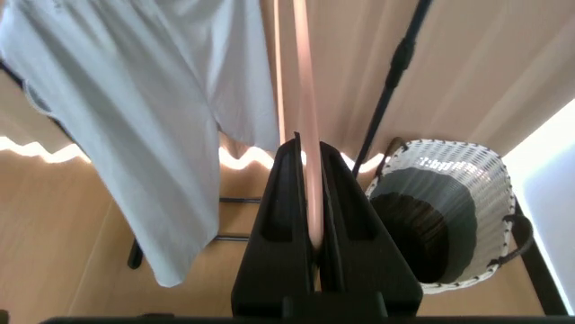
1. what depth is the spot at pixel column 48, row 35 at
I'd estimate 34.0 centimetres.
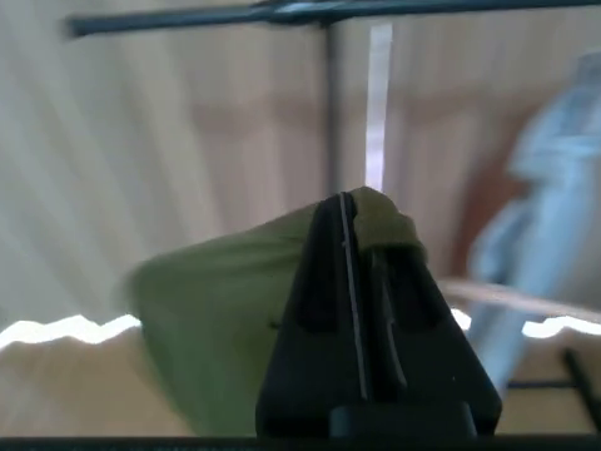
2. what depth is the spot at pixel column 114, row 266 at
I'd estimate 120.2 centimetres.
